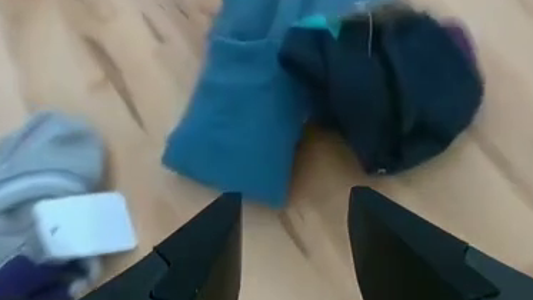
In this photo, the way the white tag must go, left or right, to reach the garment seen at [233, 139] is right.
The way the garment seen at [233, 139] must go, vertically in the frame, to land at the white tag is down.
